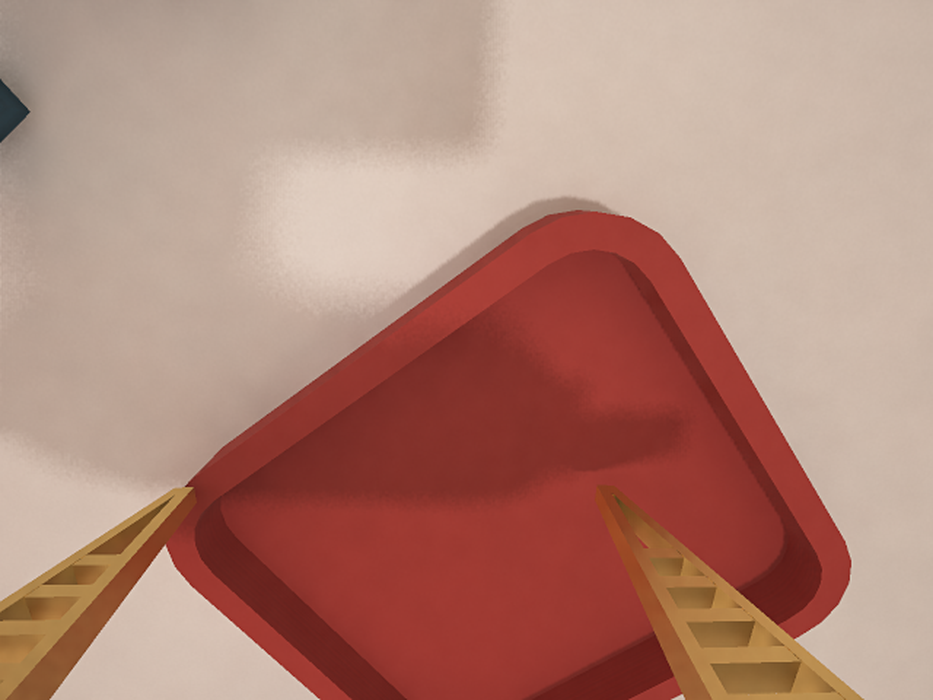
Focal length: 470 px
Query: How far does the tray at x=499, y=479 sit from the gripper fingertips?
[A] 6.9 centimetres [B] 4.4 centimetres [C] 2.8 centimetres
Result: C
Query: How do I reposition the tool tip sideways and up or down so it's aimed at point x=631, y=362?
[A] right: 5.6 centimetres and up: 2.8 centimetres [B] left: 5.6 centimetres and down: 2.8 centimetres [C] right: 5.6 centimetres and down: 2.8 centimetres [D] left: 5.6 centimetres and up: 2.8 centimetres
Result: A
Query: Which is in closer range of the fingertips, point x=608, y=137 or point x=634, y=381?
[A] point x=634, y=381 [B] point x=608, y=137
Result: A
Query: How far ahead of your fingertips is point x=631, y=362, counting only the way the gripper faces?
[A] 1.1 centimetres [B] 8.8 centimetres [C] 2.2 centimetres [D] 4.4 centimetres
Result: A
